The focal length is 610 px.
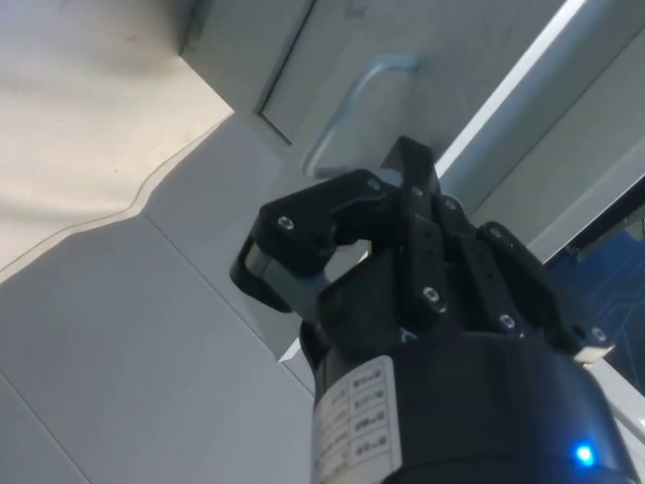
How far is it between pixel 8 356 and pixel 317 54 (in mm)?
993

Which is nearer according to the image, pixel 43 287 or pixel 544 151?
pixel 544 151

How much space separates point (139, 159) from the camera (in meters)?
0.628

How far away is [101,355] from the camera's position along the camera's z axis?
1.190 m

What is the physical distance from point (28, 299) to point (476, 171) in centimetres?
105.3

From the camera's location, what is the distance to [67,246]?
1.250 m

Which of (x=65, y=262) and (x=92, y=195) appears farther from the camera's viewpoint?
(x=65, y=262)

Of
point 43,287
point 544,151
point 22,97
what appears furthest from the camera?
point 43,287

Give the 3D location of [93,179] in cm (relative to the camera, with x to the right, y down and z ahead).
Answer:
(-22.2, -7.0, 59.0)

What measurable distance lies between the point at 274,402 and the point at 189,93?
28.79 inches

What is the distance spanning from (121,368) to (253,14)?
0.883m

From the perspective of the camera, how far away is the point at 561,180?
1.293ft

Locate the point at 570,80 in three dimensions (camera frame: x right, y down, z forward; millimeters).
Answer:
(146, -103, 368)

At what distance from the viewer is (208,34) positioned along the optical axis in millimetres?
515

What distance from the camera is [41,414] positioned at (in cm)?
115.1

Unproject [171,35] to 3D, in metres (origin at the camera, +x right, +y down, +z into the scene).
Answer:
(-0.130, -0.184, 0.522)

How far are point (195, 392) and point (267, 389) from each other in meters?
0.138

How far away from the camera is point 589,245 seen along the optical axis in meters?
2.312

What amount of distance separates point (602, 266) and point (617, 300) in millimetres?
149

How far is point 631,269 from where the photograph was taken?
2521 millimetres

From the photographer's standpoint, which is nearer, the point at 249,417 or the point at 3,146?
the point at 3,146

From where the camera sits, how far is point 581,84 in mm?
365

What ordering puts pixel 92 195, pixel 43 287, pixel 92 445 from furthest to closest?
pixel 43 287 > pixel 92 445 > pixel 92 195
